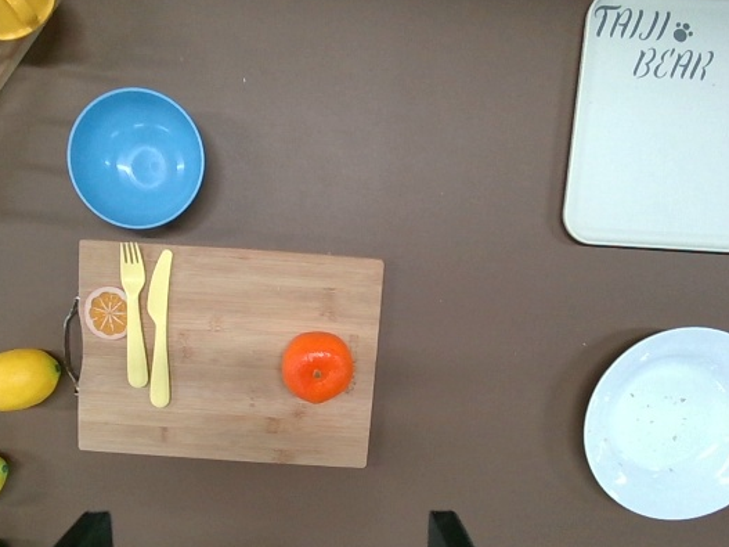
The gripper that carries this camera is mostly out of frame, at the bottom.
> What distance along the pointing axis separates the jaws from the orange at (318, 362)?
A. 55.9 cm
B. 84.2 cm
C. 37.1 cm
C.
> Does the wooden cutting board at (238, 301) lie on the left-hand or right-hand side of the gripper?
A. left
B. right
A.
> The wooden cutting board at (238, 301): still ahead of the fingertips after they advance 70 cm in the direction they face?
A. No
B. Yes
A.
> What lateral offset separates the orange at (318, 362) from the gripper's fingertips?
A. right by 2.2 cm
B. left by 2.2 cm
A.
